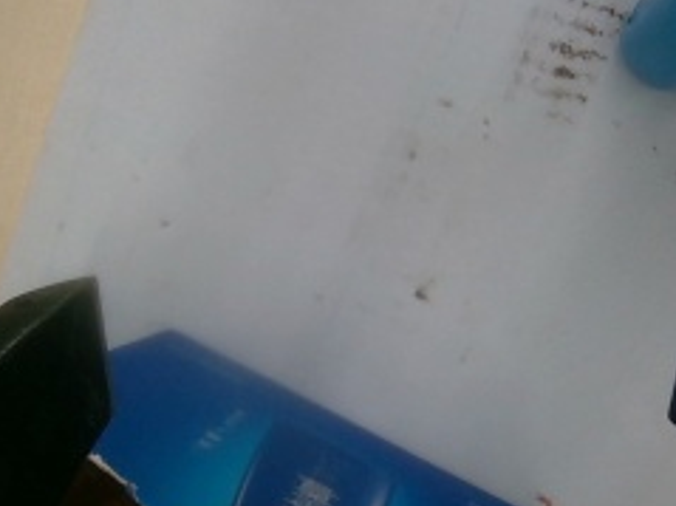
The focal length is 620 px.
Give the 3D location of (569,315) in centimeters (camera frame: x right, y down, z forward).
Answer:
(12.2, 3.3, 32.5)

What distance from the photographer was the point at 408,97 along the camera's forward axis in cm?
33.2

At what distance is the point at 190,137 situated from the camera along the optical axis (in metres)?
0.355

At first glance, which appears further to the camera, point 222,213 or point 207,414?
point 222,213

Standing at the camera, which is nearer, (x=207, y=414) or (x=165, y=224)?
(x=207, y=414)

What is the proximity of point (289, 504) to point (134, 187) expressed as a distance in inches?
8.35

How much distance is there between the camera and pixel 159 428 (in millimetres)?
254

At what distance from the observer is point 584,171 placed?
1.047ft

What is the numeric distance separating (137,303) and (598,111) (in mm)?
278

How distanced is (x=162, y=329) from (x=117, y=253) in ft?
0.176

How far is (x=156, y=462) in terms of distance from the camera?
0.229m

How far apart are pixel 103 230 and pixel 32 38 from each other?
13.0 cm

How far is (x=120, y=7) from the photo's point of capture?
1.170 ft

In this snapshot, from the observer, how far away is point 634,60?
30.1 centimetres

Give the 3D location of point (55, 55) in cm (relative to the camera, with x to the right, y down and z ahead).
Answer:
(-17.4, -12.2, 38.0)

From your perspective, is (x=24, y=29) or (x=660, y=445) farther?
(x=24, y=29)

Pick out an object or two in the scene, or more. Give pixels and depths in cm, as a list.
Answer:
- blue box (323,501): 25.2 cm

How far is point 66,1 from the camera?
37.7 cm
